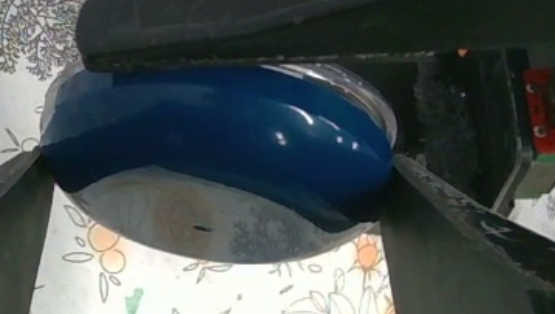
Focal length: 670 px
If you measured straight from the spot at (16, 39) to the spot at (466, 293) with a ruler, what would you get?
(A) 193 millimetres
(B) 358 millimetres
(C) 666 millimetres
A
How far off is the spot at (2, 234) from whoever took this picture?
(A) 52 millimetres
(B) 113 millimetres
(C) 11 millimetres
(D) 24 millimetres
B
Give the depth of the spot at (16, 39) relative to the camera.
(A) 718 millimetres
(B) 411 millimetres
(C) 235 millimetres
C
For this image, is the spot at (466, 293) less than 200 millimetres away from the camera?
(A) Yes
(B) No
A
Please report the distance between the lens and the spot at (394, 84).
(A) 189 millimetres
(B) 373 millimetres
A
